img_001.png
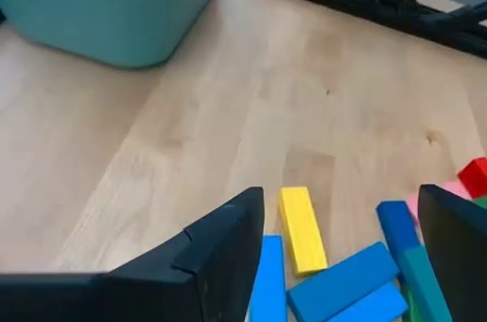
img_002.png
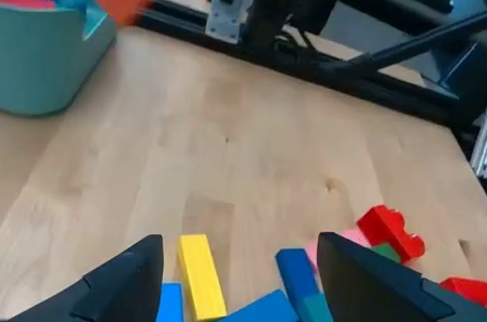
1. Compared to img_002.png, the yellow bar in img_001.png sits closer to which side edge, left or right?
right
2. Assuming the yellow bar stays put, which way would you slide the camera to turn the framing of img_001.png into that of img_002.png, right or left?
right
